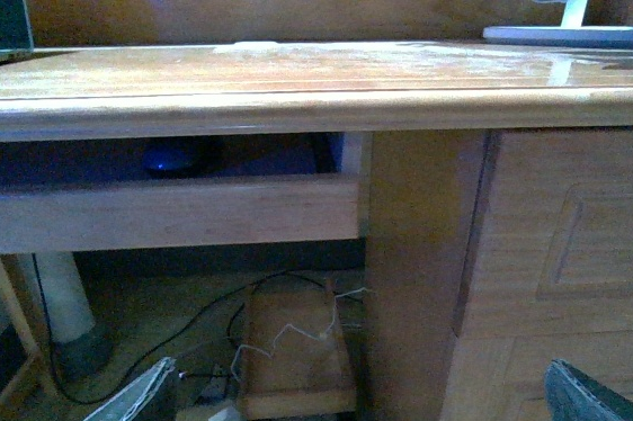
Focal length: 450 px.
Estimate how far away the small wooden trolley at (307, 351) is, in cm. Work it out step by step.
Physical size: about 22.6 cm
Edges: (243, 356), (346, 349)
Apparent size = sqrt((346 - 243)^2 + (356 - 349)^2) = 103 px
Depth = focal length * physical size / apparent size = 450 * 22.6 / 103 = 98.7 cm
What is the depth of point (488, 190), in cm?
34.9
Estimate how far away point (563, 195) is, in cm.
34.9
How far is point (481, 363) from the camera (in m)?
0.444
